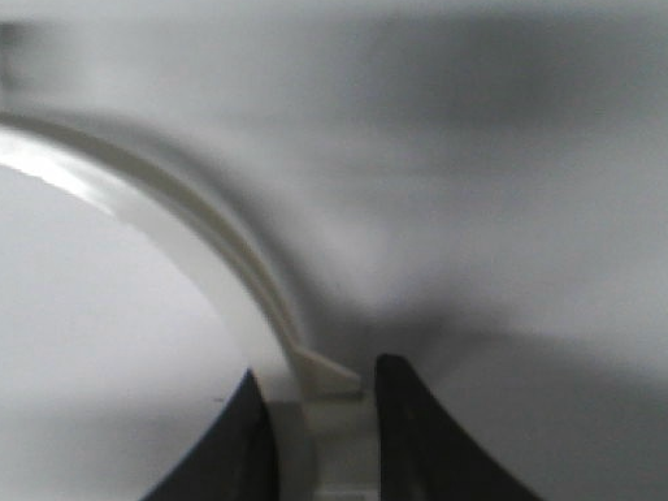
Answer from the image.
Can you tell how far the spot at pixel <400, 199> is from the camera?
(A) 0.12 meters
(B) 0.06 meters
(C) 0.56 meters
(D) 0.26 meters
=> (A)
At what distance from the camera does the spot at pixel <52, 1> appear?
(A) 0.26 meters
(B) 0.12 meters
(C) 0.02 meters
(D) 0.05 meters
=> (B)
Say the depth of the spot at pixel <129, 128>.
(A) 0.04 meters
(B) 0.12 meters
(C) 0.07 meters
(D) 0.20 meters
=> (B)
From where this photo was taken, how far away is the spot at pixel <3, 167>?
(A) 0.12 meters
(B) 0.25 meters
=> (A)
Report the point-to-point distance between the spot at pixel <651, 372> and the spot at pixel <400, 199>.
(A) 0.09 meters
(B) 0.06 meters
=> (B)
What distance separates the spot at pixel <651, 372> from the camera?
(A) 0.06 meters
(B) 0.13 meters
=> (B)
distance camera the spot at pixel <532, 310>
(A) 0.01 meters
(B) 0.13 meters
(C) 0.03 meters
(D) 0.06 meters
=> (B)
